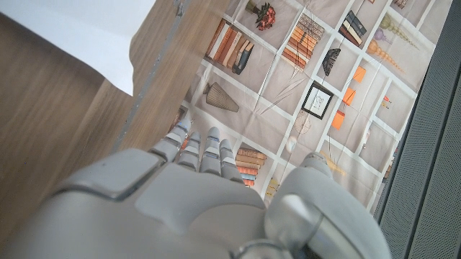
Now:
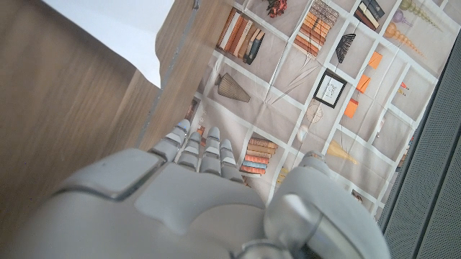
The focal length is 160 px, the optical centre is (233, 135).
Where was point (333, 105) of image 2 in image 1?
[320, 116]
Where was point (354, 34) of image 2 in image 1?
[339, 49]
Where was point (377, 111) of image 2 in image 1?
[363, 123]
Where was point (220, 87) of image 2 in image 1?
[209, 96]
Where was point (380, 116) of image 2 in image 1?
[366, 128]
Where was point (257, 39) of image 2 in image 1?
[246, 51]
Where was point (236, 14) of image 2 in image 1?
[226, 25]
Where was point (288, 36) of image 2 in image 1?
[276, 48]
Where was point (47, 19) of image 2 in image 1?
out of view
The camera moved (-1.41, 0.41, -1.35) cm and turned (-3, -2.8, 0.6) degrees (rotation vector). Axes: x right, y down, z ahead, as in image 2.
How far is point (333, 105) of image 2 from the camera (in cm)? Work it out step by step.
Same point in image 1: (320, 116)
Lens distortion: small
Corrected for the turn = (320, 116) rotated by (3, 2.8, -0.6) degrees = (331, 106)
Shift in x = 331 - 333 = -2 px, too small to triangulate
Depth: about 61.3 cm
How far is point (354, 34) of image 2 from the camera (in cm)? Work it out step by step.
Same point in image 1: (339, 49)
Lens distortion: small, but non-square pixels can throw off triangulation
Depth: about 60.4 cm
